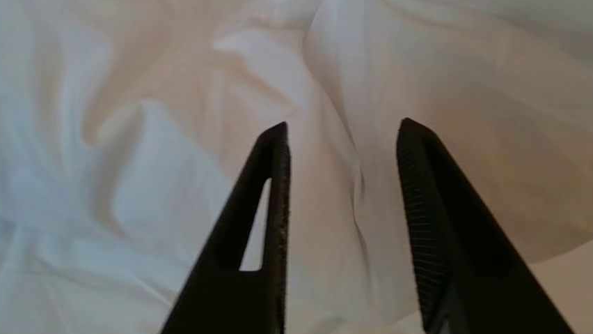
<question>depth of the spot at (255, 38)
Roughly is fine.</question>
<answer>9 inches</answer>
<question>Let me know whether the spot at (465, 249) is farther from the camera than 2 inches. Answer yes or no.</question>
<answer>yes</answer>
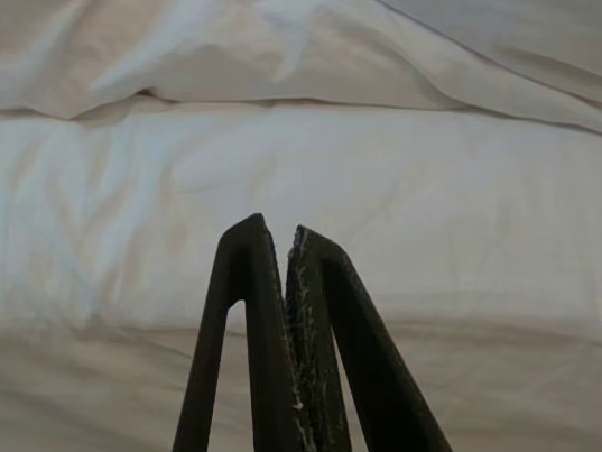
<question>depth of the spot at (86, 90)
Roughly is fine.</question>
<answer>15 inches</answer>
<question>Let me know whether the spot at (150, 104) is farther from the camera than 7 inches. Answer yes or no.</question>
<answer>yes</answer>
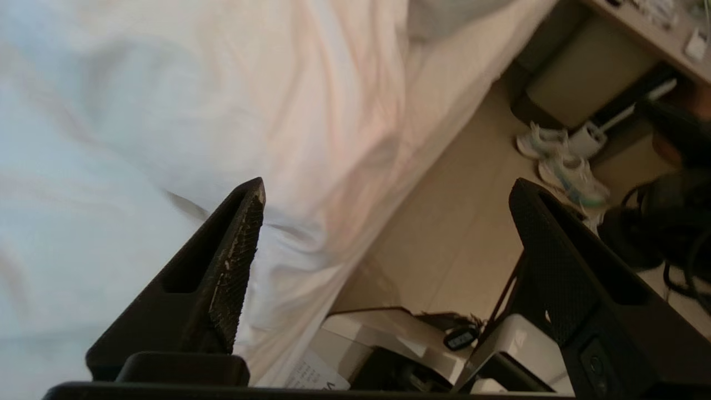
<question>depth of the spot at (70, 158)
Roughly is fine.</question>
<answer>8 inches</answer>
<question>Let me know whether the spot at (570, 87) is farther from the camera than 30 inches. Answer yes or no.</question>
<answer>yes</answer>
